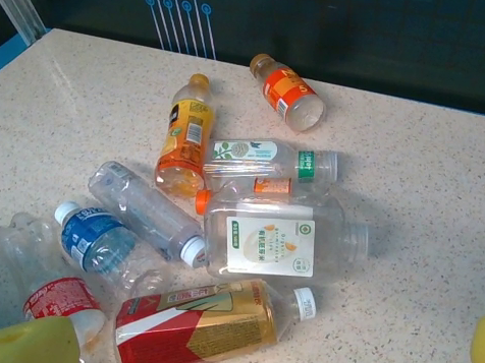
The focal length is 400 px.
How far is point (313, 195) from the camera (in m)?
0.44
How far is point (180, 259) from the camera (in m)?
0.46
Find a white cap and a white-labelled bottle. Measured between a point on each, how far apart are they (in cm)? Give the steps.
White cap: pixel (195, 255), depth ≈ 42.2 cm
White-labelled bottle: pixel (145, 209), depth ≈ 45.5 cm
Offset in the image plane ≈ 7.8 cm
Depth offset = 45.5 - 42.2 = 3.3 cm
Distance = √(offset in the image plane² + depth offset²) = √(7.8² + 3.3²) = 8.5 cm
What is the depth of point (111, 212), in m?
0.48
